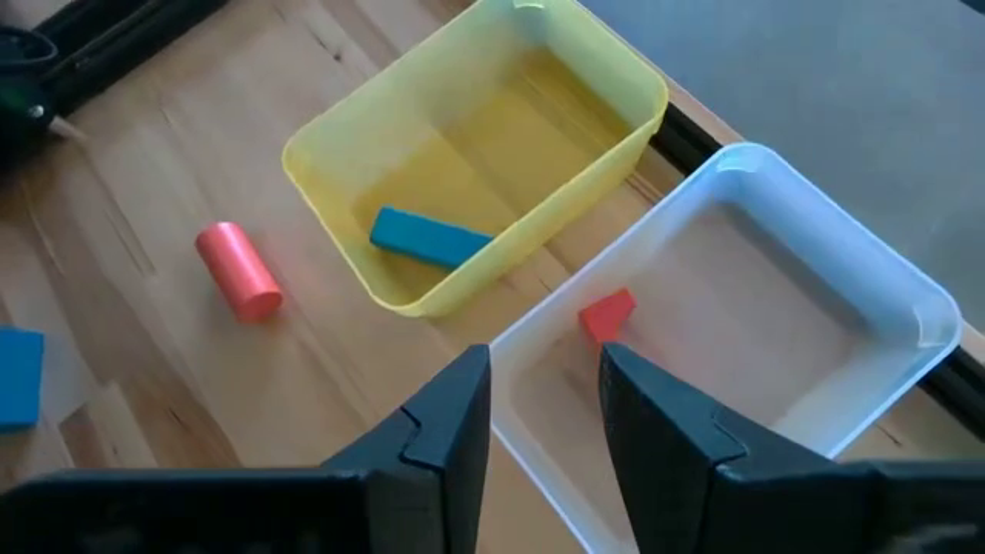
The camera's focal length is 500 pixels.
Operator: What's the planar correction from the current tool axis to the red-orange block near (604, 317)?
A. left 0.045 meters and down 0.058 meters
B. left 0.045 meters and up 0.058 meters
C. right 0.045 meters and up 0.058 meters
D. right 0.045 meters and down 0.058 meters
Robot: D. right 0.045 meters and down 0.058 meters
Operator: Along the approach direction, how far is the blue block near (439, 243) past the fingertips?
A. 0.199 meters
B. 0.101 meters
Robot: A. 0.199 meters
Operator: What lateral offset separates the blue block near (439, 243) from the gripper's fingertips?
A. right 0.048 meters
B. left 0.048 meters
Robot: B. left 0.048 meters
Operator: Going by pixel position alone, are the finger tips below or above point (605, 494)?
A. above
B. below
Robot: A. above
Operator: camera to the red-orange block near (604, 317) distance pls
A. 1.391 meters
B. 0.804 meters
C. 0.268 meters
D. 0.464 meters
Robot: C. 0.268 meters
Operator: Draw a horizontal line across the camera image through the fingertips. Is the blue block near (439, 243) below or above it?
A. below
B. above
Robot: B. above
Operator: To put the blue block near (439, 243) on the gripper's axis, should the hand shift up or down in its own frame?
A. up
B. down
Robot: B. down
